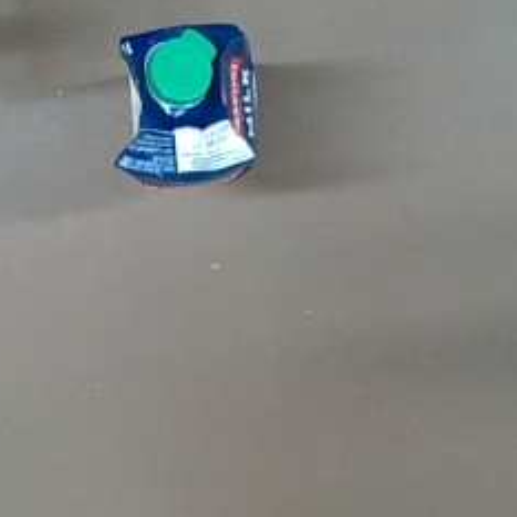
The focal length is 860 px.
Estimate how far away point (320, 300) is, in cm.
62.9
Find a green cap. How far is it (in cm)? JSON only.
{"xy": [178, 63], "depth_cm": 41.2}
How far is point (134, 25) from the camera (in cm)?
59.8
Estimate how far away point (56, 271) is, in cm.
62.6
